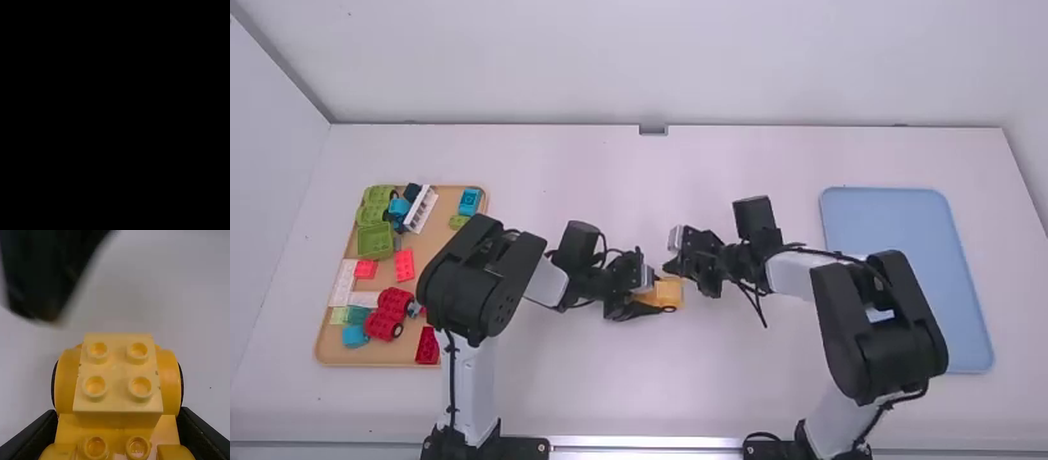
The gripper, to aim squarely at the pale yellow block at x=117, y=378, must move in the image up.
